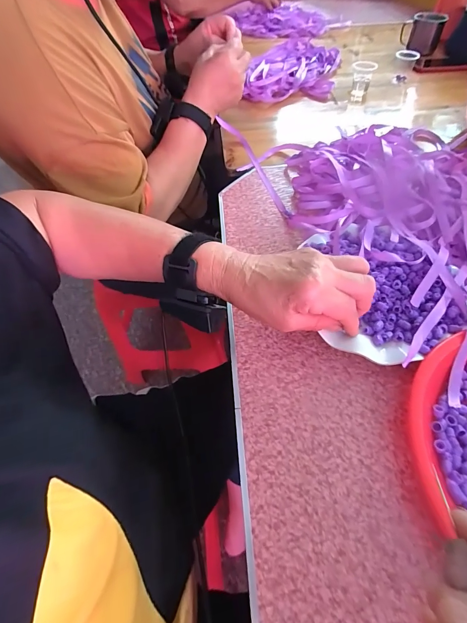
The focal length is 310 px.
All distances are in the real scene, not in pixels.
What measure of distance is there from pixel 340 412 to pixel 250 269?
0.153m

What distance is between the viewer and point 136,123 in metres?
0.457

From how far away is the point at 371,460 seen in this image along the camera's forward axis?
0.856 feet

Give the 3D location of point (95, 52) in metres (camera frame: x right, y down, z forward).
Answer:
(-0.170, -0.323, 0.367)

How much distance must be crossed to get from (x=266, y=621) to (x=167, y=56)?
80.1cm

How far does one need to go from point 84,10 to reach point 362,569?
639mm

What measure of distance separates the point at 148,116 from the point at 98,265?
304mm

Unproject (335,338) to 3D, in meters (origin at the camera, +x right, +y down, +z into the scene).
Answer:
(0.101, 0.025, 0.303)

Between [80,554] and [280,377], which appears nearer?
[80,554]

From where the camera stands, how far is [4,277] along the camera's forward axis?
25.6cm

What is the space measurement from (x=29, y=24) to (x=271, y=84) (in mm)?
507

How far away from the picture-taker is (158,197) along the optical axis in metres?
0.457

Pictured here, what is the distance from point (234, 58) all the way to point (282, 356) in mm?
451

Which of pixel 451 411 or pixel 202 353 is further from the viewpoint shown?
pixel 202 353

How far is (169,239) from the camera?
0.289 meters

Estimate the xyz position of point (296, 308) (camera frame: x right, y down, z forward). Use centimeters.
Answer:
(5.4, -0.3, 25.8)

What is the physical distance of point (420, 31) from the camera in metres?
0.776

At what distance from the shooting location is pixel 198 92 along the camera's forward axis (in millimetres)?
454

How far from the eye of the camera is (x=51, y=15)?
0.318 metres

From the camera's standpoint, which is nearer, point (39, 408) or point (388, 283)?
point (39, 408)

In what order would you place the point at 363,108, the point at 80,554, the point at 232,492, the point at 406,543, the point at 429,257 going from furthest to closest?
the point at 232,492 → the point at 363,108 → the point at 429,257 → the point at 406,543 → the point at 80,554

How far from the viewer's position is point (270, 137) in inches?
22.92

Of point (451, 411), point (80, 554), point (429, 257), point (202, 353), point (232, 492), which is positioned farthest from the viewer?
point (202, 353)
